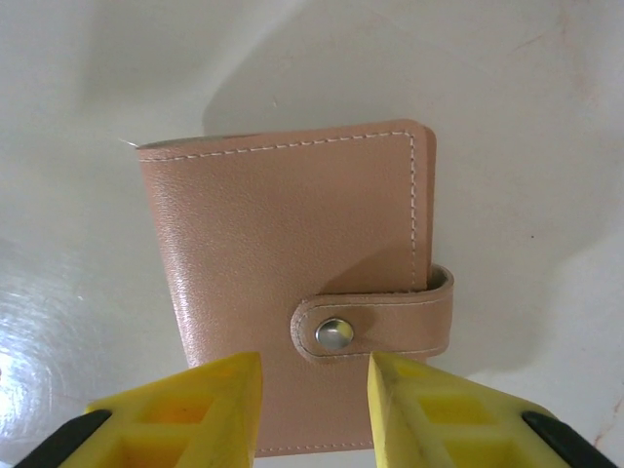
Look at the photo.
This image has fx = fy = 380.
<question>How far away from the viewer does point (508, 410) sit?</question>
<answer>About 63 millimetres</answer>
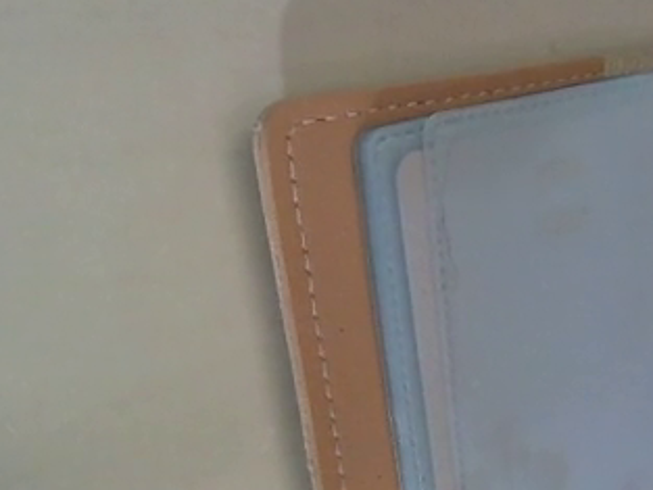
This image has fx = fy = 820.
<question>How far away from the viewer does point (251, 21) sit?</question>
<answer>About 103 millimetres</answer>
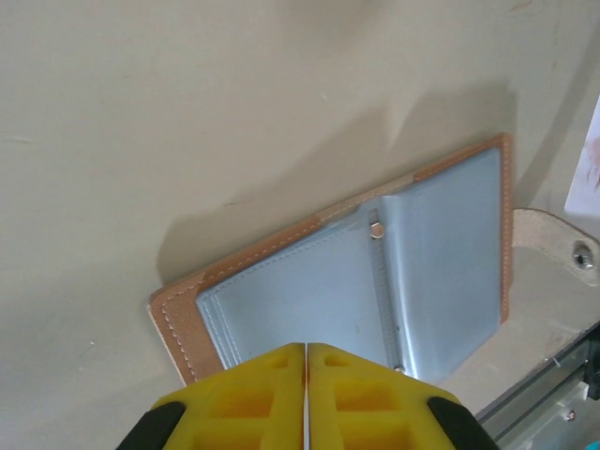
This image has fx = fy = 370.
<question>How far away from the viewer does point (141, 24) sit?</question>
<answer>About 85 millimetres</answer>
